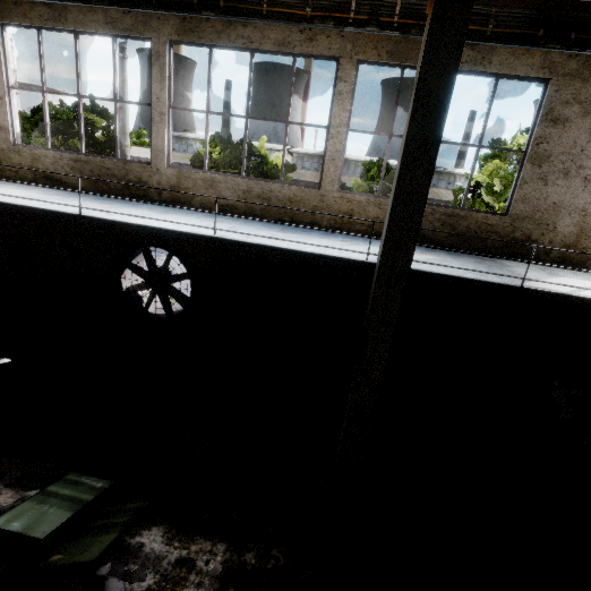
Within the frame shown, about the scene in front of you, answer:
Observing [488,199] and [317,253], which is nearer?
[317,253]

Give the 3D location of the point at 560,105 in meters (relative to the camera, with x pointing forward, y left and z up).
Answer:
(7.00, -5.17, 3.71)

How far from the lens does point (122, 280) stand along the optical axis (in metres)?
9.69

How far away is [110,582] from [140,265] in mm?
7592

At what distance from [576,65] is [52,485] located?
37.5ft

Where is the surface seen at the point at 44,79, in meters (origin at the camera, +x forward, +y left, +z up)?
(8.56, 5.93, 5.11)

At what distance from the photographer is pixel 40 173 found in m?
9.20

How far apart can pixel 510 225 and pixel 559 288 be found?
2.27 metres

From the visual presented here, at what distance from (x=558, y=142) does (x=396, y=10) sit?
410 cm

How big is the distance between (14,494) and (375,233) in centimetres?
814

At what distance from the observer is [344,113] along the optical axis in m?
7.66

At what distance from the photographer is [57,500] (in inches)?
197

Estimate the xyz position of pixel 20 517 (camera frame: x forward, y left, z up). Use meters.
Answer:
(4.56, 3.42, -2.77)

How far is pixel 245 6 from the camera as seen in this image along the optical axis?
7.26m

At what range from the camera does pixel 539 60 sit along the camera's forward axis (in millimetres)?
6836

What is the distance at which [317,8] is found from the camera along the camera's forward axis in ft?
23.2

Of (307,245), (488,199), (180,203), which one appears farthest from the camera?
(488,199)

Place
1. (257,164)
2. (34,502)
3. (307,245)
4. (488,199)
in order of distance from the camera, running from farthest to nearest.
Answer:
(257,164) → (488,199) → (307,245) → (34,502)

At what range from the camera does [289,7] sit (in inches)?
281

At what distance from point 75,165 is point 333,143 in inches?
251

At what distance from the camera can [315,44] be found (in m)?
7.35

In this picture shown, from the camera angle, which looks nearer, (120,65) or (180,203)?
(180,203)

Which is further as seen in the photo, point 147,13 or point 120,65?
point 120,65
